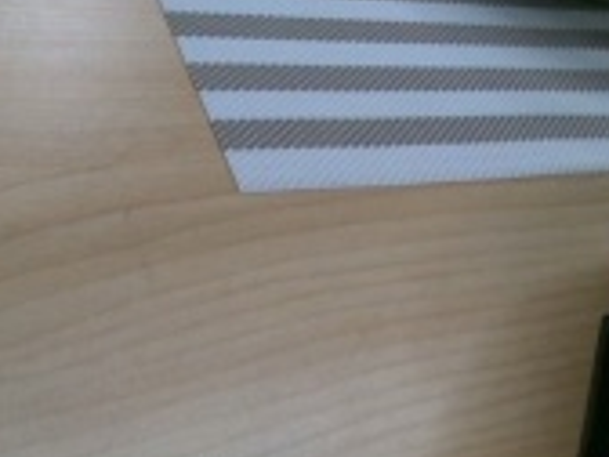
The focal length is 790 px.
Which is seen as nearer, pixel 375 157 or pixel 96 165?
pixel 96 165

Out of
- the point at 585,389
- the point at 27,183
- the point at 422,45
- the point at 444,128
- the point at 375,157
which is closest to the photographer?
the point at 27,183

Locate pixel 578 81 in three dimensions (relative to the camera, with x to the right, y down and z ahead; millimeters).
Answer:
(95, -51, 301)

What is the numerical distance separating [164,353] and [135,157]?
56 millimetres

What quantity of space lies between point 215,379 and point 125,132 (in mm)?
72

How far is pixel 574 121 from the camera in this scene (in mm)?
283

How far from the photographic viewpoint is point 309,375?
0.577ft

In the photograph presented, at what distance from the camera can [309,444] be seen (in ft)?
0.540

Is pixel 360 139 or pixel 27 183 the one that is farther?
pixel 360 139

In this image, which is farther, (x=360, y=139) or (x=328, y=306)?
(x=360, y=139)

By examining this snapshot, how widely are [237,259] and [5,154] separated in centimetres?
6.1

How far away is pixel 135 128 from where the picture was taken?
0.203 metres

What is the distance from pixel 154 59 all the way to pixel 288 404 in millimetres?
108

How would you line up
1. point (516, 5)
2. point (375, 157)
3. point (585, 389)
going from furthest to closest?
point (516, 5) > point (375, 157) > point (585, 389)

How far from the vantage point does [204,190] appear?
19.8 centimetres

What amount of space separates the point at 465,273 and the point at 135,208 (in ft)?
0.291

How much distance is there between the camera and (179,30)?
23.3 cm

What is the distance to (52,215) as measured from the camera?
17.5 cm

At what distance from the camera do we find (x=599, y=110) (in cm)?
29.5

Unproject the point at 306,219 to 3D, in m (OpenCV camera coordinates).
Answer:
(0.000, -0.002, 0.205)

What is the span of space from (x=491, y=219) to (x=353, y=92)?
0.055 m

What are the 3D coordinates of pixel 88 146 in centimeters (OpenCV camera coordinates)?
(-5.4, -2.0, 19.3)

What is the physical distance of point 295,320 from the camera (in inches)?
7.22
